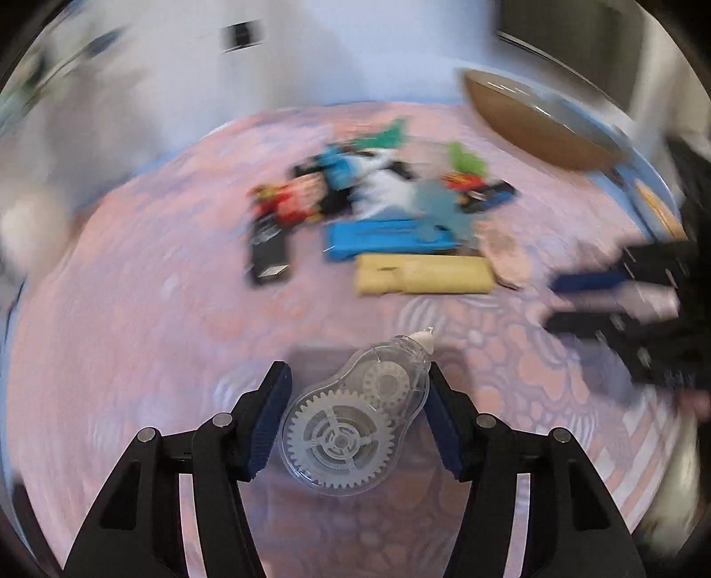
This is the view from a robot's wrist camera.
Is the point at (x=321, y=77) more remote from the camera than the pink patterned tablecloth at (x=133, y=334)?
yes
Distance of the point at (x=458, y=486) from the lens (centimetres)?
roughly 9.2 cm
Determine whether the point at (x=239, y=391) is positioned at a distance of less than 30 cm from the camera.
yes
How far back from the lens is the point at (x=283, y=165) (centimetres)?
roughly 20.5 cm
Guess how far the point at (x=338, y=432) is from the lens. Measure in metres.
roughly 0.084 m
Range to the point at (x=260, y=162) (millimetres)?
roughly 204 mm
